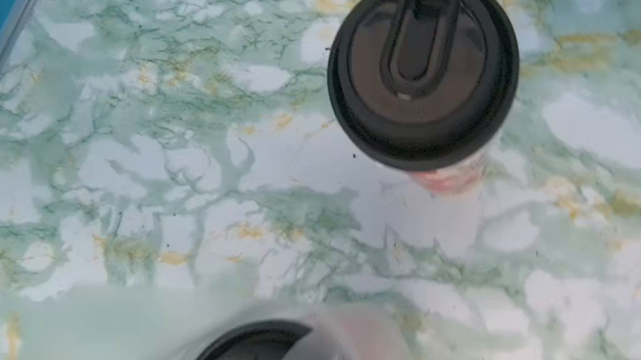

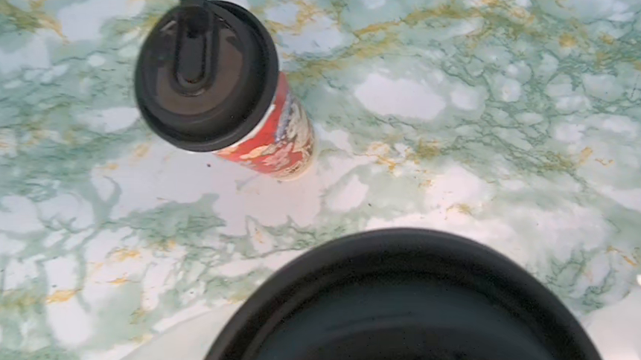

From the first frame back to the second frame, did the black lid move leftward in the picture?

Yes.

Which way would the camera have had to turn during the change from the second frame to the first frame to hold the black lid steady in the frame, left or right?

Right.

